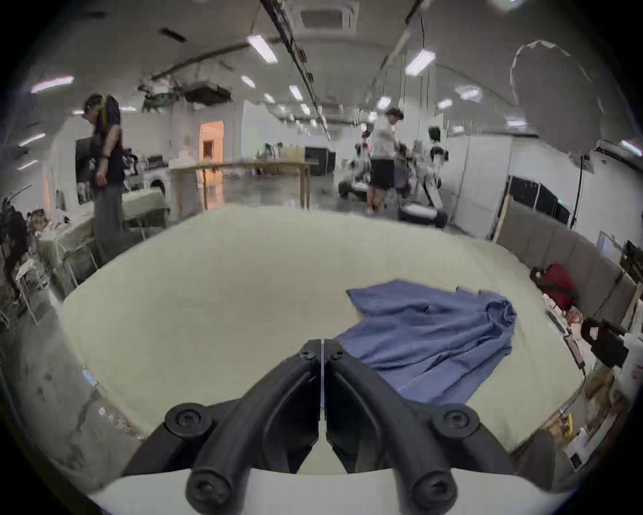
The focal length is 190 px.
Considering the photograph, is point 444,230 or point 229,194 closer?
point 444,230

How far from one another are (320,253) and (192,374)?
0.495 m

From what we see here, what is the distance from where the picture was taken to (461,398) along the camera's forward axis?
0.645ft

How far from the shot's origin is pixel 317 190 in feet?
14.537

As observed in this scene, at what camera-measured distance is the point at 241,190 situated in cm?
437.9

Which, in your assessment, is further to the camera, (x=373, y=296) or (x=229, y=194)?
(x=229, y=194)

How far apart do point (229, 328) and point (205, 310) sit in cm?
8.1

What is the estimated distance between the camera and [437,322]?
33.7 cm

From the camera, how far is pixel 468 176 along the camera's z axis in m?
2.438

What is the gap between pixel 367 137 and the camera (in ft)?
10.659

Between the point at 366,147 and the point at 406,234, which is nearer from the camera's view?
the point at 406,234

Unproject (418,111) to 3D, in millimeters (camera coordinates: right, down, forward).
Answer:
(2875, -4380, 4086)

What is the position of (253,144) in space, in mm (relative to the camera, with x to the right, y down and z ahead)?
(-2602, -4295, 6077)

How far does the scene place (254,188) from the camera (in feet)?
15.140

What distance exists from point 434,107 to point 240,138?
6.427m

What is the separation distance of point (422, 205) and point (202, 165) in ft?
9.296

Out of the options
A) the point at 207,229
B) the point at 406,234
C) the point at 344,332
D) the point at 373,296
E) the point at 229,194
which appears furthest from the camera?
the point at 229,194

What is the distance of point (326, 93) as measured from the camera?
5.568m

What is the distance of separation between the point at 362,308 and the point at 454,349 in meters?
0.208

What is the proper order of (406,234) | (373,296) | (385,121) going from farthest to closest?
(385,121) → (406,234) → (373,296)

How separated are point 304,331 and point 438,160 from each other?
2620 millimetres

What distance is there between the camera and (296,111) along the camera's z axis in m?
6.037

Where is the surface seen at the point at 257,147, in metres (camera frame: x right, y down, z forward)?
(-2.499, -4.322, 6.346)
